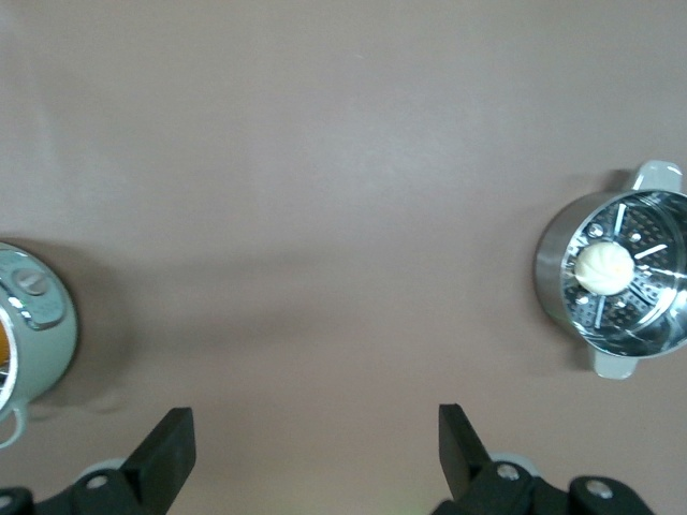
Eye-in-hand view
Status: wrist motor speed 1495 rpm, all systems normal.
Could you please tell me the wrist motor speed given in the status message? The wrist motor speed is 1495 rpm.
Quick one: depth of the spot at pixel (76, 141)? 0.59 metres
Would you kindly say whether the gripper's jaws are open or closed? Open
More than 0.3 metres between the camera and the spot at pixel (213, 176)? yes
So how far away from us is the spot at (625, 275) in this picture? 0.60 metres
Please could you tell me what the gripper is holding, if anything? Nothing
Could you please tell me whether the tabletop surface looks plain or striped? Plain
